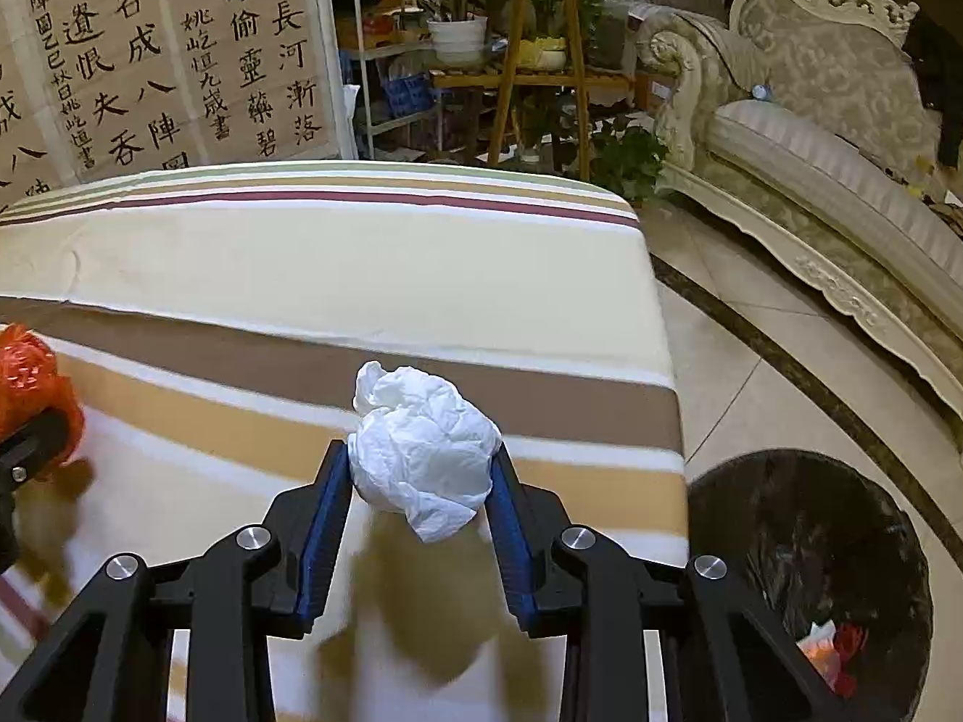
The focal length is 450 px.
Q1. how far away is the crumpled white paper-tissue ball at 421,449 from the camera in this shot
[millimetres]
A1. 102 mm

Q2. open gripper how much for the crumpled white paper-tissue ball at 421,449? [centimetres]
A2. 3.6 cm

